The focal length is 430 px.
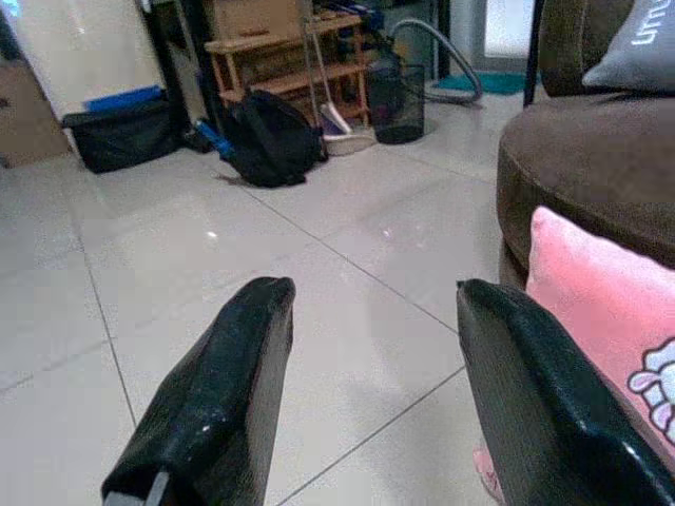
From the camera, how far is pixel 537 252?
45.1cm

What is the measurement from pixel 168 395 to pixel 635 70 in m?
0.690

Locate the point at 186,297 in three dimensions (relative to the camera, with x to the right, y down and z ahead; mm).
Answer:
(-378, 107, 1034)

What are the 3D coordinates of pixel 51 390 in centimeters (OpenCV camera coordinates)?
(-57.6, 27.0, 84.5)

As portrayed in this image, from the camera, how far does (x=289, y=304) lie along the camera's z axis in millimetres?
103

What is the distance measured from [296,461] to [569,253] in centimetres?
50.0

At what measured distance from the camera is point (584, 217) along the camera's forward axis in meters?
0.481

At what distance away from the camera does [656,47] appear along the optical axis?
0.538 meters

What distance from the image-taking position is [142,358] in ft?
2.893

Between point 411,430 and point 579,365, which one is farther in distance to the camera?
point 411,430

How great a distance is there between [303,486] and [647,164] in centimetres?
60.1

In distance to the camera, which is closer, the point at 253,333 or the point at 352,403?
the point at 253,333

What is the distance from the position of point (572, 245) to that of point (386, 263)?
2.101 feet

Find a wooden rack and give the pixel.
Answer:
(290, 63)

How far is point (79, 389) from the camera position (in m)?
0.838

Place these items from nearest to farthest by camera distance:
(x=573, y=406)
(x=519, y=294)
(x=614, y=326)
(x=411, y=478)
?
1. (x=573, y=406)
2. (x=519, y=294)
3. (x=614, y=326)
4. (x=411, y=478)

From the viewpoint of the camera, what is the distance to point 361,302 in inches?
36.96

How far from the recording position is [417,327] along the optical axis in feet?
2.807
